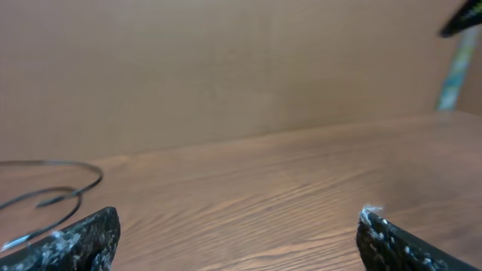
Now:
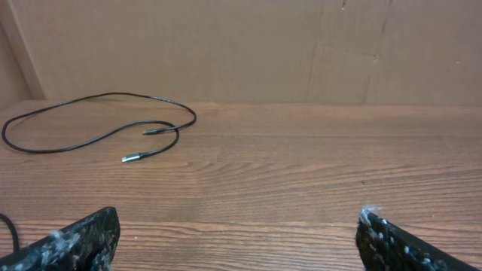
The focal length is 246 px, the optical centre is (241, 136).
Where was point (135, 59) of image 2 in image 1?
[19, 122]
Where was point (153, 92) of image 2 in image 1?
[48, 155]
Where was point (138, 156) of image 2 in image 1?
[26, 236]
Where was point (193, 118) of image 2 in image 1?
[99, 177]
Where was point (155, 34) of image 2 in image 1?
[42, 93]
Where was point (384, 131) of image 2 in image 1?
[284, 156]
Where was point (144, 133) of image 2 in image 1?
[38, 205]
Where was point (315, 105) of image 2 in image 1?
[225, 142]
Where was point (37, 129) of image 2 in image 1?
out of view
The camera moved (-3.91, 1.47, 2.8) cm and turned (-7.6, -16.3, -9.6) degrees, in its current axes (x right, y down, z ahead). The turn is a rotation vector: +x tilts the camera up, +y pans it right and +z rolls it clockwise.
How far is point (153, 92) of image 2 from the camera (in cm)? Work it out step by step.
Match in image 1: (48, 155)
Lens distortion: small
Corrected for the turn = (48, 155) rotated by (7.6, 16.3, 9.6) degrees = (144, 99)
Disparity in x = 144 − 153 = -9 px, too small to triangulate
Depth by eye ≈ 61.8 cm
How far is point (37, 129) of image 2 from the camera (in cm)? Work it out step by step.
Match in image 1: out of view, so can't triangulate
Depth by eye ≈ 49.4 cm
